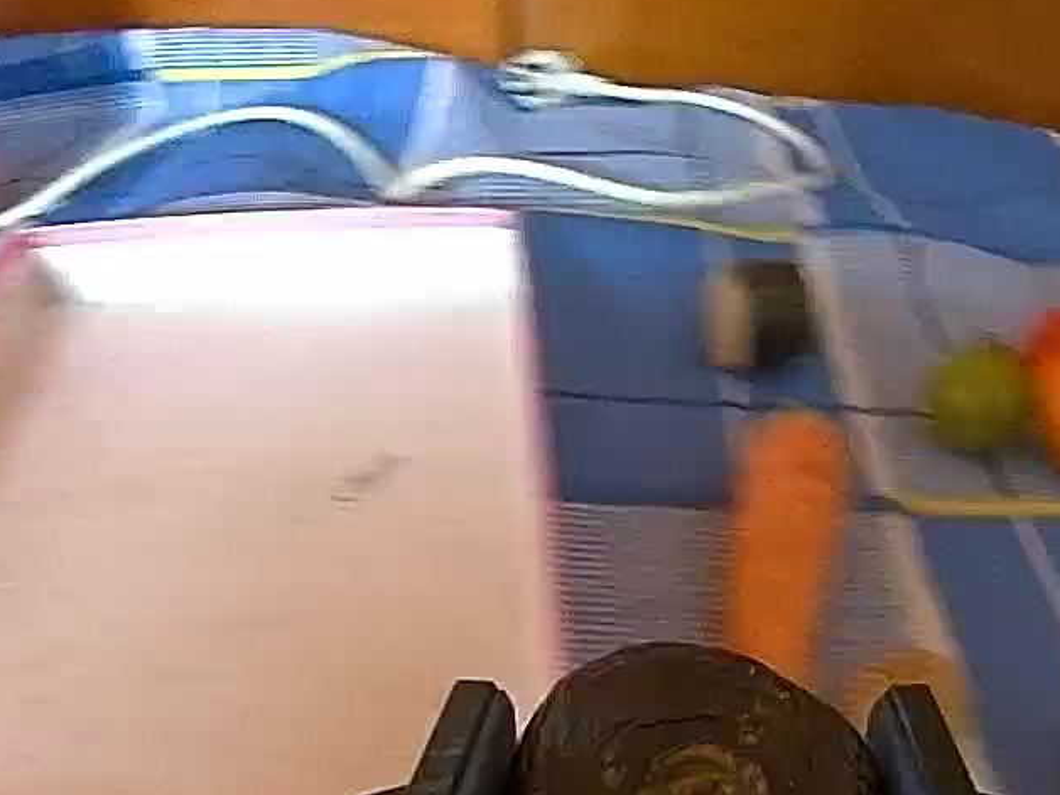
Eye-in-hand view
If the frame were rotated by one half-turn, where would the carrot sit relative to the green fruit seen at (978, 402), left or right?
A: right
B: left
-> A
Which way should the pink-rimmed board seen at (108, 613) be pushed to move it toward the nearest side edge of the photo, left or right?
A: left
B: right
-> A
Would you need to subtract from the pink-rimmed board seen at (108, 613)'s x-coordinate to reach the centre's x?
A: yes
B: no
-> B
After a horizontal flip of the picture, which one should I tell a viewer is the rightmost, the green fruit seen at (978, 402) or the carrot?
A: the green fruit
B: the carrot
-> B
